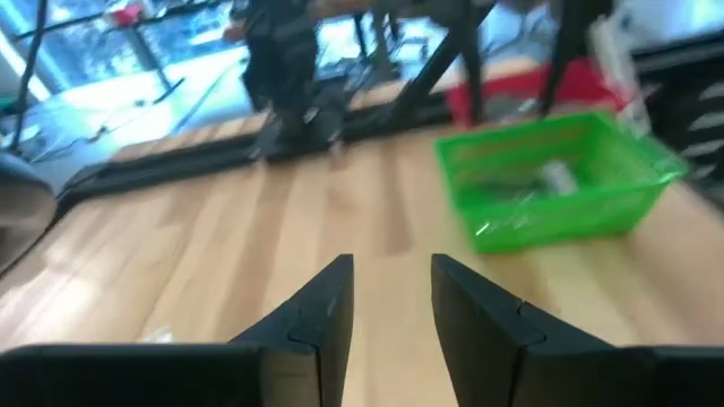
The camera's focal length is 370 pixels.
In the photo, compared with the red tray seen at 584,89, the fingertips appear lower.
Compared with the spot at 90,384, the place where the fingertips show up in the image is higher.
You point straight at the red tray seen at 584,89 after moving 223 mm right and 41 mm up.
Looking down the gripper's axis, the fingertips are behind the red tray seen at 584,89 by 311 mm.
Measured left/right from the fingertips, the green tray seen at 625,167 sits 195 mm right.
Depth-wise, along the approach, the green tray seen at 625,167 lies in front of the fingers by 184 mm.
